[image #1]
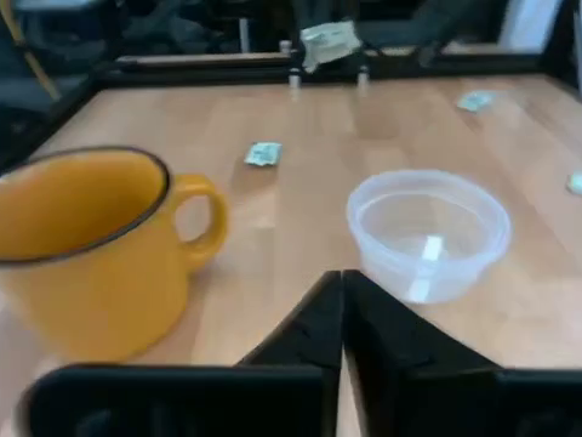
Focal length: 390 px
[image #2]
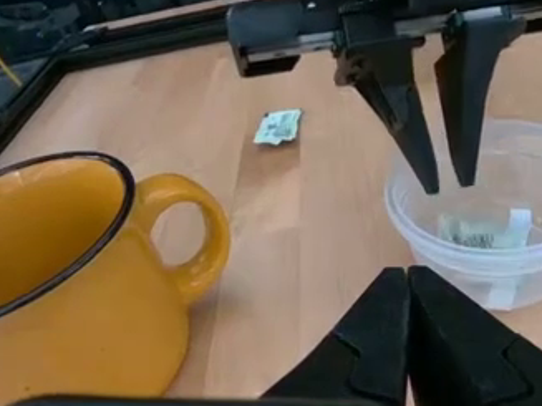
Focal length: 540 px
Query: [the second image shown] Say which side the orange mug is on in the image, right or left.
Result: left
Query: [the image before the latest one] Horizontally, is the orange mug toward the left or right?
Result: left
